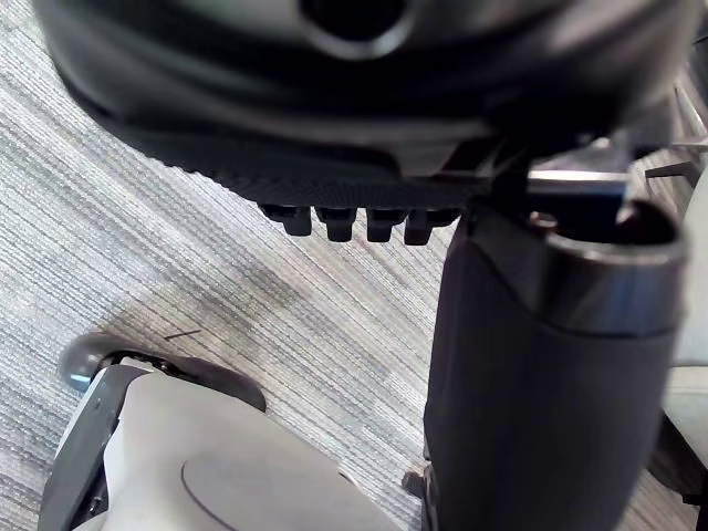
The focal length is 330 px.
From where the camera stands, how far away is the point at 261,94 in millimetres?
42

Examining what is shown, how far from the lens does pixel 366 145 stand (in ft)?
0.159

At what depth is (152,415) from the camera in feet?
0.495

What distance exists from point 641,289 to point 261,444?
145 millimetres

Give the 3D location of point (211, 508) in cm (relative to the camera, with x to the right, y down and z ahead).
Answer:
(-4.6, 6.7, 9.8)

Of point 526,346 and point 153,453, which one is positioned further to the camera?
point 153,453

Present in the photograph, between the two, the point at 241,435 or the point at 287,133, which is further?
the point at 241,435

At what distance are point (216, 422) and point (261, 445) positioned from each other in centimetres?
2.7

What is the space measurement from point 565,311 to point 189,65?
5.5cm

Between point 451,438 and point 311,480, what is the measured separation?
101mm

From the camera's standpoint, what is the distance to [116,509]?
0.098 m

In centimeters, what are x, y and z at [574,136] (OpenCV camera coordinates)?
(2.8, -2.0, 4.5)

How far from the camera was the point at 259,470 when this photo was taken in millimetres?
123

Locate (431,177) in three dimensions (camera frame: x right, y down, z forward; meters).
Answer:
(0.011, -0.018, 0.055)

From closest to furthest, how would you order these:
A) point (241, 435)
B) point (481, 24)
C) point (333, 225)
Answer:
point (481, 24) < point (333, 225) < point (241, 435)

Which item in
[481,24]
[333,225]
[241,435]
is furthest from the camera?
[241,435]

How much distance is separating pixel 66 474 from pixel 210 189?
27.8 centimetres

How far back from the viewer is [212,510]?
0.317ft

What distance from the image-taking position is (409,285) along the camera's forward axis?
1.532 feet

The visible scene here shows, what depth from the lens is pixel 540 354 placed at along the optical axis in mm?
43

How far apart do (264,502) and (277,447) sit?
3.7 centimetres

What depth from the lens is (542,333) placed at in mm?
43

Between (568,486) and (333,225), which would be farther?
(333,225)
